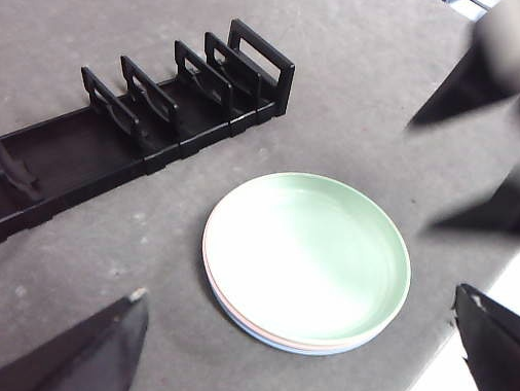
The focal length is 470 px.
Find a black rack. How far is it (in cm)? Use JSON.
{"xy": [46, 167], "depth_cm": 49.8}
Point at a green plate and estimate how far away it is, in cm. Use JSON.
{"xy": [307, 260], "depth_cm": 49.2}
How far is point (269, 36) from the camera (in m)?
0.776
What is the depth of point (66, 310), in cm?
40.7
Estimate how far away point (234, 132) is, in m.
0.594
